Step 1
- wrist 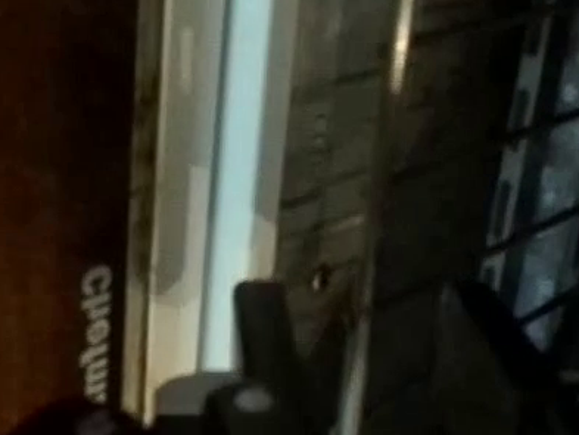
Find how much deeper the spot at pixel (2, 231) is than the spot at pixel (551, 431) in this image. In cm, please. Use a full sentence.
From the camera, the spot at pixel (2, 231) is more distant than the spot at pixel (551, 431) by 5.8 centimetres.

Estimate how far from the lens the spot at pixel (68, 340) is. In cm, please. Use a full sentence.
The spot at pixel (68, 340) sits 21.0 centimetres from the camera.

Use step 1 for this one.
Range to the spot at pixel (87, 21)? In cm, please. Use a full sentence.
The z-distance from the camera to the spot at pixel (87, 21) is 19.0 centimetres.

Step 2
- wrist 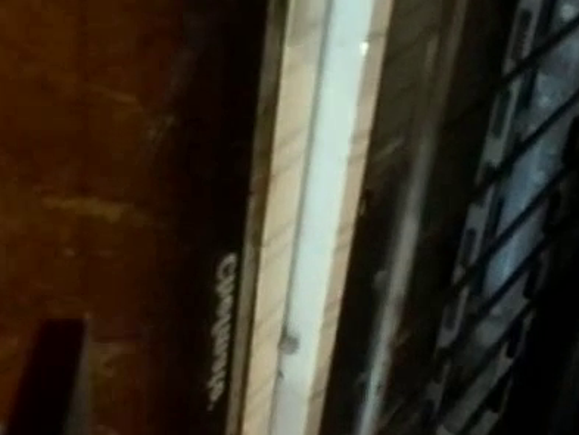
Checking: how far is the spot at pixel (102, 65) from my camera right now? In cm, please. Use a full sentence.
The depth of the spot at pixel (102, 65) is 19.4 centimetres.

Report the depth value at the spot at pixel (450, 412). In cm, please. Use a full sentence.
The estimated depth of the spot at pixel (450, 412) from the camera is 37.9 centimetres.

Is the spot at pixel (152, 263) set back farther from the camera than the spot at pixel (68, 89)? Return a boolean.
true

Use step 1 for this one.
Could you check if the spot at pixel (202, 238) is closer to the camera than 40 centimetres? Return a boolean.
true

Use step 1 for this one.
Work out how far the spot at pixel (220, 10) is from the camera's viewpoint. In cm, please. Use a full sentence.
The spot at pixel (220, 10) lies at roughly 17.0 centimetres from the camera.

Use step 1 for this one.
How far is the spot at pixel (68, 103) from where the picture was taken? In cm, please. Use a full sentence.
The range from the camera to the spot at pixel (68, 103) is 19.2 centimetres.

